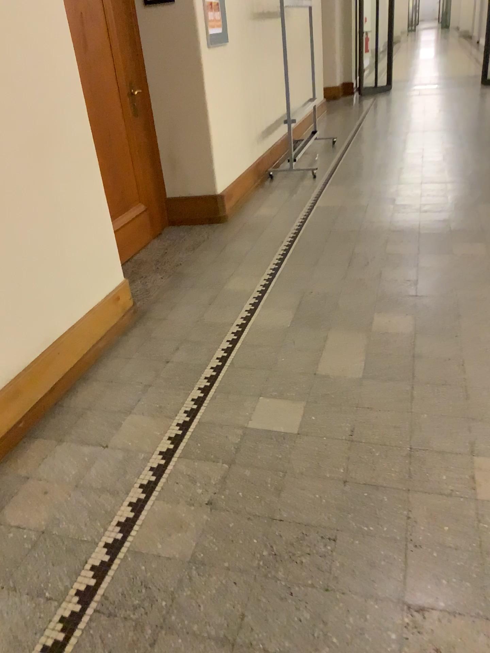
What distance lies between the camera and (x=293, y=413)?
2.13 metres

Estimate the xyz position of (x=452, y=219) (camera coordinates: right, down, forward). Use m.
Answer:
(1.48, -0.71, 3.88)

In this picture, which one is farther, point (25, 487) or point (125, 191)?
point (125, 191)

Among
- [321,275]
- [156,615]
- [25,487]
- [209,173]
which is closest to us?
[156,615]

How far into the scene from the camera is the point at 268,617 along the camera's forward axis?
1405mm

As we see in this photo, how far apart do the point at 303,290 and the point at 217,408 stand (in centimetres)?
111

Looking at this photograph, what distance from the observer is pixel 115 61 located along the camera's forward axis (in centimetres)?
351

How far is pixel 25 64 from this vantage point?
2104mm

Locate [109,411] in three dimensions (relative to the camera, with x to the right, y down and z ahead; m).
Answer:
(-0.56, 0.38, 2.26)

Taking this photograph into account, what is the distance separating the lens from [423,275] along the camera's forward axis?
3.12 m

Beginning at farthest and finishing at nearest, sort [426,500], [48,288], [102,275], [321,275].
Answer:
1. [321,275]
2. [102,275]
3. [48,288]
4. [426,500]

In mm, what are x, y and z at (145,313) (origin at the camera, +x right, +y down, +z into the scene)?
(-548, -31, 3023)

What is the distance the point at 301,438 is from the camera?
200 cm

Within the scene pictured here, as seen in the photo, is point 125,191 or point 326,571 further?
point 125,191

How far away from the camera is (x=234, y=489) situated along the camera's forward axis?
181 cm

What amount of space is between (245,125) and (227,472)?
359 centimetres

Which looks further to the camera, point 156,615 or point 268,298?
point 268,298

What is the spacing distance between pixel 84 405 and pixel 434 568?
1.49 m

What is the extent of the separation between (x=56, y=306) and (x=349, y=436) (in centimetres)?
136

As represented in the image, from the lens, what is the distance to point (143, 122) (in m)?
3.85

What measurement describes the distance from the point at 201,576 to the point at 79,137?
1.91 metres

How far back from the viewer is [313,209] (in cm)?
435

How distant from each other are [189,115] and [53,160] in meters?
1.97
